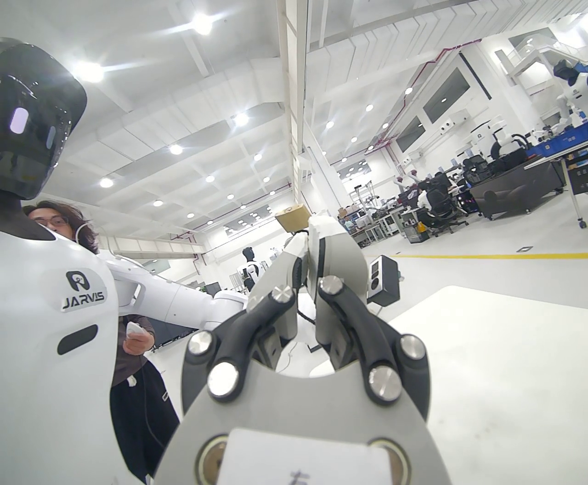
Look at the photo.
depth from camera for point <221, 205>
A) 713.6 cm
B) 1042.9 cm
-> A)
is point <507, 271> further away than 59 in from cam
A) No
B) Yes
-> B)
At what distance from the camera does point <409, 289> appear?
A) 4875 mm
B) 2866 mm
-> B)
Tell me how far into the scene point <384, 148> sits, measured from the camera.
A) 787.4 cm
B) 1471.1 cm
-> A)
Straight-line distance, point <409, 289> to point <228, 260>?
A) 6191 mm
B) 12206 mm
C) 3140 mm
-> A)
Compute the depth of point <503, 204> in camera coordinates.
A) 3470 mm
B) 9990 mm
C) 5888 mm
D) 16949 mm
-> A)
